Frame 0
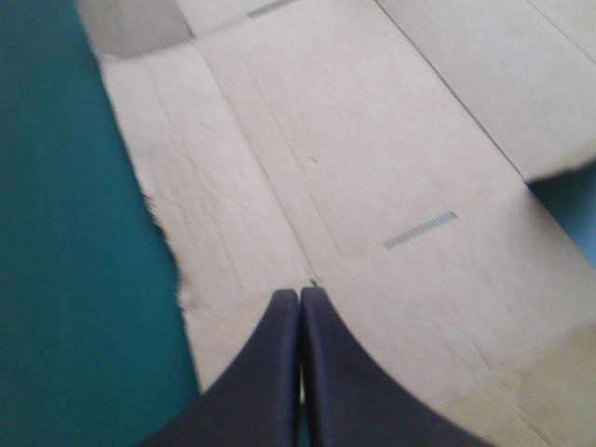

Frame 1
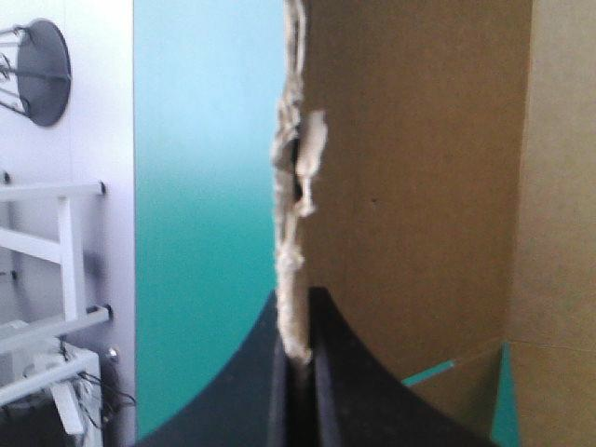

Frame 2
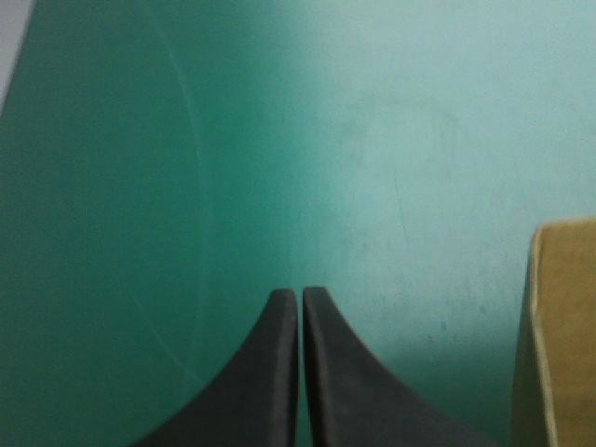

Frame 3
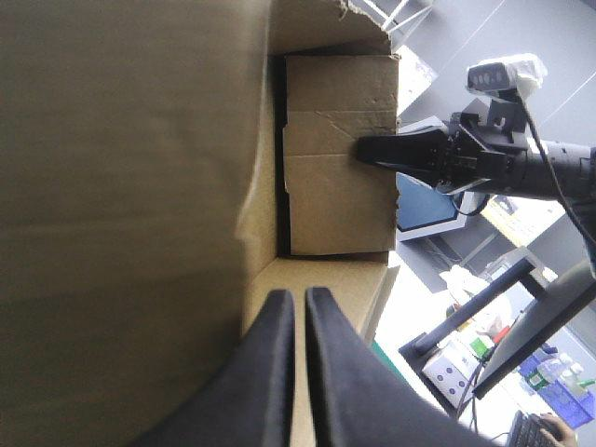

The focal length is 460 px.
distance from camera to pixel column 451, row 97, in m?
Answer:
5.092
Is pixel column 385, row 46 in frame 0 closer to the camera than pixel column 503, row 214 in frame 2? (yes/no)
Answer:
no
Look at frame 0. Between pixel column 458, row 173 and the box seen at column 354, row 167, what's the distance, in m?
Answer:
0.081
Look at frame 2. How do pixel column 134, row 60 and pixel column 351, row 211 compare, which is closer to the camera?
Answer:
pixel column 351, row 211
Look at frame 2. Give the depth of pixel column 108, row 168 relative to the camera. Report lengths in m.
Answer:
0.392
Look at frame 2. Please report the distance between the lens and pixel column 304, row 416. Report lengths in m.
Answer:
0.296
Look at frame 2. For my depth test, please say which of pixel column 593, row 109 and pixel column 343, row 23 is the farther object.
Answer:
pixel column 343, row 23
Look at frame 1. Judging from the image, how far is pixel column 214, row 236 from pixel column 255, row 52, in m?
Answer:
0.196
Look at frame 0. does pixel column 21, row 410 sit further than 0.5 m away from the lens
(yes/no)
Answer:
no
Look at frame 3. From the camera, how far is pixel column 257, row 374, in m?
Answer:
0.078
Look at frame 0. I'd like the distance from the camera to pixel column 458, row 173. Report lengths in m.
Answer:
0.363
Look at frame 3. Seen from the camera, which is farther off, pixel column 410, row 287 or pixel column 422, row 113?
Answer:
pixel column 422, row 113
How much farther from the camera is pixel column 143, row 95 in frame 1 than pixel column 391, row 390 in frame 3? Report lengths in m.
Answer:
0.477
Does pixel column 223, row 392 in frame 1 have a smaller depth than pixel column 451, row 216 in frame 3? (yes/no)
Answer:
yes
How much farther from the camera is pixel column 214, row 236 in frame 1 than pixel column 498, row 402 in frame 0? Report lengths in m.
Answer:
0.209
